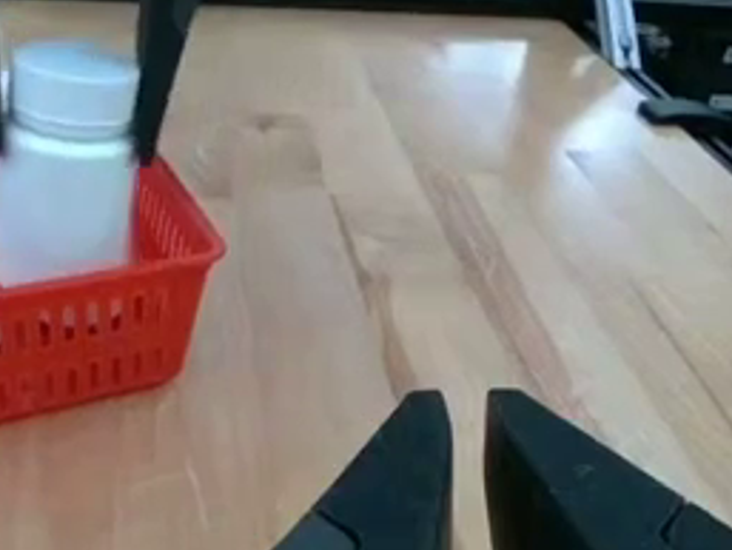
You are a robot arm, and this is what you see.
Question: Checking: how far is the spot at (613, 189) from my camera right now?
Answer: 49.3cm

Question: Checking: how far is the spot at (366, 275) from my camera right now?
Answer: 39.3cm

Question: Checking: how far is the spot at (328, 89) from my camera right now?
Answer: 56.6cm

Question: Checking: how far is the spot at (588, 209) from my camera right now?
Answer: 46.9cm

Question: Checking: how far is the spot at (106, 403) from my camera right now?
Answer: 30.7cm

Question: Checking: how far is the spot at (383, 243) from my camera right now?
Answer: 41.5cm

